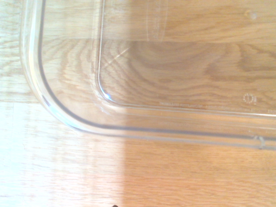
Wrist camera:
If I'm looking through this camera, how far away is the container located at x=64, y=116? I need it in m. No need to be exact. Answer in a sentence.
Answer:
Seen from the camera, the container located at x=64, y=116 lies at a depth of 0.28 m.
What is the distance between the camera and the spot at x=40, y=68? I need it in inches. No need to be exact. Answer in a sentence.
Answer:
The distance between the lens and the spot at x=40, y=68 is 11 in.
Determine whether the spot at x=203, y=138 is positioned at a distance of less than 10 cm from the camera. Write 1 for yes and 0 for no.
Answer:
0
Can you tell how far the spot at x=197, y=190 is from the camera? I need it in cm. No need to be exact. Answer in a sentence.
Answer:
In this image, the depth of the spot at x=197, y=190 is roughly 27 cm.
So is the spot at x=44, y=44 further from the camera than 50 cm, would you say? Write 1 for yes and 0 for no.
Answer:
0
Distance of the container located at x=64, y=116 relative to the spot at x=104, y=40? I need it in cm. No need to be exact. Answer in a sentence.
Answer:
The vector from the spot at x=104, y=40 to the container located at x=64, y=116 has a length of 9 cm.
